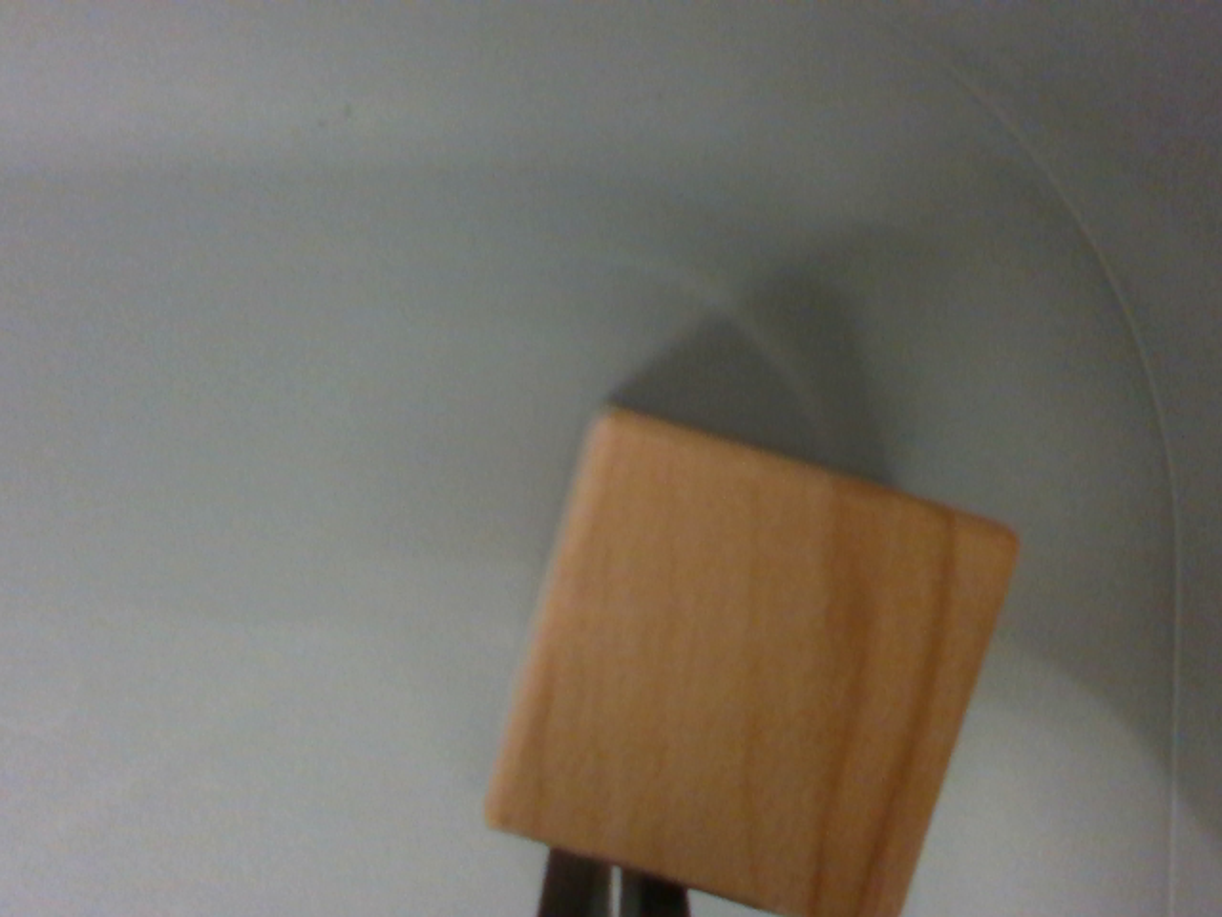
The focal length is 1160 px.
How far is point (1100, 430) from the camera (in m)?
0.154
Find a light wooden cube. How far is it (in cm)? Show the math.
Position in the image: (766, 625)
Edges: (538, 613), (955, 737)
Size in the image = sqrt((955 - 538)^2 + (737 - 613)^2) = 435 px
True size ≈ 4.6 cm
Depth = focal length * true size / size in the image = 1160 * 4.6 / 435 = 12.3 cm
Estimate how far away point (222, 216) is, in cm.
15.1
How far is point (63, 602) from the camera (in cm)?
15.6
